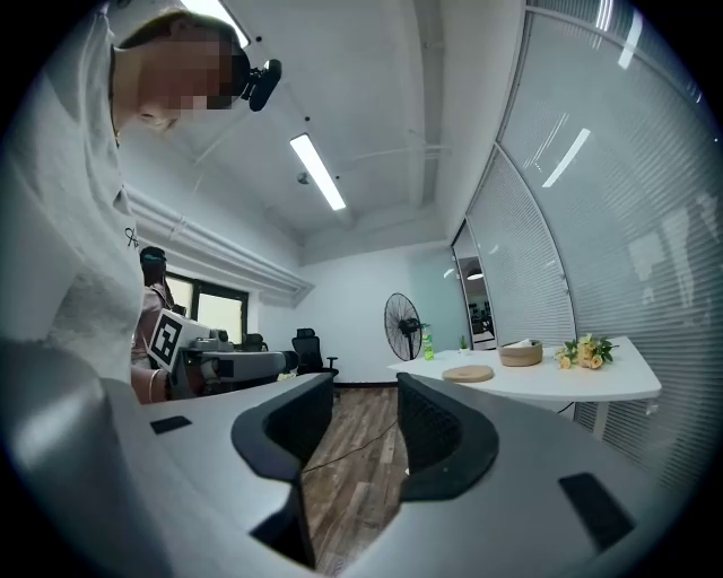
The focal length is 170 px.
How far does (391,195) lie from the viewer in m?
2.990

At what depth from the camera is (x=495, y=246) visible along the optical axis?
1.466 metres

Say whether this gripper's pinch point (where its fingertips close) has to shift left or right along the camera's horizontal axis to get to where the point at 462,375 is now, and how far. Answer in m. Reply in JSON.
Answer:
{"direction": "right", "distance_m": 0.408}

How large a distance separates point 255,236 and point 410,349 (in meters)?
2.782

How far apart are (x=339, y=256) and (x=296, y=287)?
1.034 m

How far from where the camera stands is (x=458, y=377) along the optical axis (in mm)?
584

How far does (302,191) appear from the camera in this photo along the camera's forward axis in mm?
2494

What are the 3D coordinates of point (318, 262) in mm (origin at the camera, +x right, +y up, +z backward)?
(-937, 568, -3399)

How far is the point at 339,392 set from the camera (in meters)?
2.607

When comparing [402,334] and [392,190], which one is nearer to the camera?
[402,334]

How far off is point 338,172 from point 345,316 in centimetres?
240.1

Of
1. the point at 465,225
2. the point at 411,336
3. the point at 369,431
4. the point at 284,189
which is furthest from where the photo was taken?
the point at 284,189

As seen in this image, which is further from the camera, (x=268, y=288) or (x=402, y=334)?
(x=268, y=288)

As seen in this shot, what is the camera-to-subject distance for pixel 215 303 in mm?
2003

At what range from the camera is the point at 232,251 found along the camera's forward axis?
1.637m

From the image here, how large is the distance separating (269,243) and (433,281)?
2.897 metres

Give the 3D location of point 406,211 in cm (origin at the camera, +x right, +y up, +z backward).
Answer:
(85.0, 158.9, -322.2)

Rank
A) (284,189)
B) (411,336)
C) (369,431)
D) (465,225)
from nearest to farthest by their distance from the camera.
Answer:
(369,431) → (411,336) → (465,225) → (284,189)

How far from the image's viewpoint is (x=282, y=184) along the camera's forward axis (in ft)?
7.470

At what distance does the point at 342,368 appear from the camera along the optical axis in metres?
2.841

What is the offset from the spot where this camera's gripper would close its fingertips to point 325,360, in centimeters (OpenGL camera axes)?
(-68.0, -122.3, -282.4)

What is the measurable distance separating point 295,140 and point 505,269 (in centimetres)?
236.7

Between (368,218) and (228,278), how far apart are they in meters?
2.745

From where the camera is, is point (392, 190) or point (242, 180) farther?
point (392, 190)

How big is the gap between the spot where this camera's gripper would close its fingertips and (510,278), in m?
1.814

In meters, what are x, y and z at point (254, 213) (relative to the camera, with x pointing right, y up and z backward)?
(-1.792, 1.256, -2.397)

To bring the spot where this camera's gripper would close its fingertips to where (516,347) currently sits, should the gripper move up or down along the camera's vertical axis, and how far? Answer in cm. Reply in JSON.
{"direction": "down", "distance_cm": 19.8}
